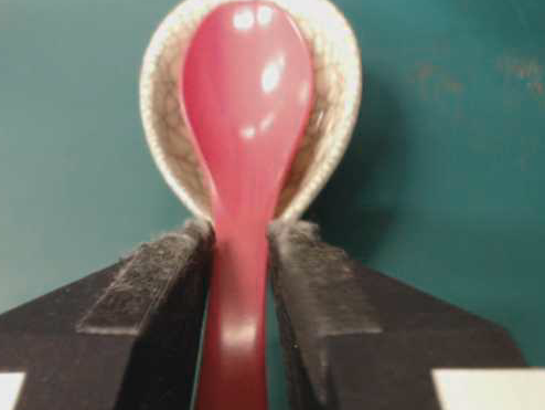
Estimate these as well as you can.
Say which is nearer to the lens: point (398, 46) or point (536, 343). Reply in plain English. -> Point (536, 343).
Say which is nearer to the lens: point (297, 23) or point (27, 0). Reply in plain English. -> Point (297, 23).
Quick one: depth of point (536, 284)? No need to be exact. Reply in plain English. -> Point (536, 284) sits about 7 inches away.
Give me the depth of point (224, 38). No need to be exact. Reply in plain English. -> About 8 inches.
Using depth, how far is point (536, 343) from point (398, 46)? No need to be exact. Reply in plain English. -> Around 4 inches.
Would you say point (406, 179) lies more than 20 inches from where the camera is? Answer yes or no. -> no
